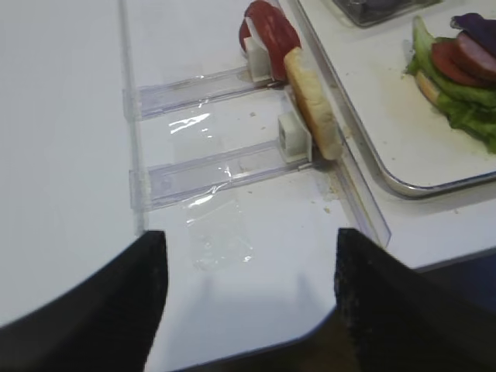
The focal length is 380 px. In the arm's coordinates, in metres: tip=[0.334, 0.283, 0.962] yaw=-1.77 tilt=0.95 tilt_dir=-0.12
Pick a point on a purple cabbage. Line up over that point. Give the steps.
Purple cabbage: pixel (481, 29)
Where the gripper would land: (273, 338)
Offset right in the picture ≈ 0.180 m
Offset up in the picture ≈ 0.219 m
Picture right, in the arm's axes = (cos(yaw), sin(yaw)) = (cos(-1.77), sin(-1.77)) = (-0.198, -0.980)
Picture up, in the arm's axes = (-sin(yaw), cos(yaw)) = (0.980, -0.198)
Move = offset right * picture right + offset up * picture up = 0.180 * (-0.198, -0.980) + 0.219 * (0.980, -0.198) = (0.179, -0.220) m
Goal = tip + move = (0.334, 0.283) + (0.179, -0.220) = (0.513, 0.063) m
Distance to move = sqrt(0.179^2 + (-0.220)^2) = 0.284 m
Lined up before moving (within 0.02 m)? 0.284 >= 0.02, so no
